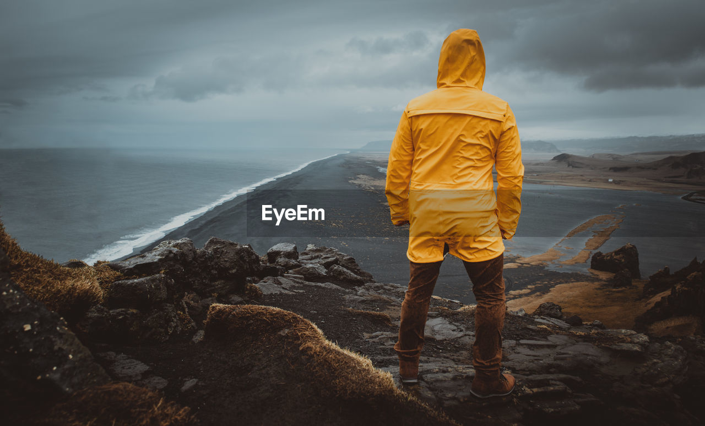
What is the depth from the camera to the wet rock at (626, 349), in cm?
399.0
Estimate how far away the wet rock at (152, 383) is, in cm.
277.7
